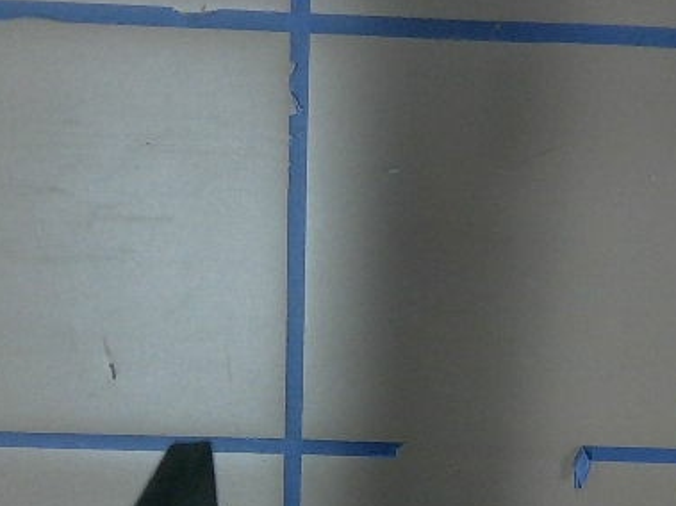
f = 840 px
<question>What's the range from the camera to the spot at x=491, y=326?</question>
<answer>~465 millimetres</answer>
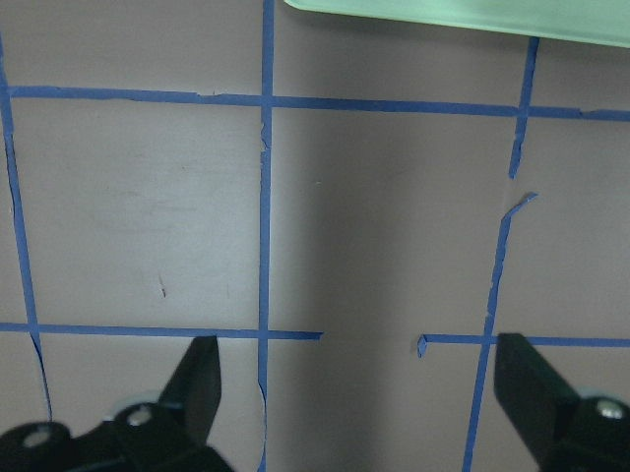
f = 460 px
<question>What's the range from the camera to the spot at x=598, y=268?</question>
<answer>~477 millimetres</answer>
